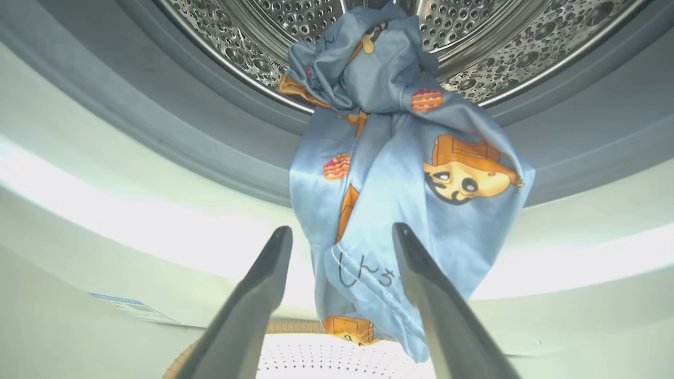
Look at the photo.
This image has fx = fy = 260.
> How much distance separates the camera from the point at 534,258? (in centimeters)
16.1 cm from the camera.
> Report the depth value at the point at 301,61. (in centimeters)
Estimated at 20.3 cm.
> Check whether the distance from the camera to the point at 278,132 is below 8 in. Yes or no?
yes
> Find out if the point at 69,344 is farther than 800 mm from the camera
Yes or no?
no
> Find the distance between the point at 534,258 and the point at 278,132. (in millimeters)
About 182 mm.
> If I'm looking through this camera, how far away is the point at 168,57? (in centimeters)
Its depth is about 13.2 cm.
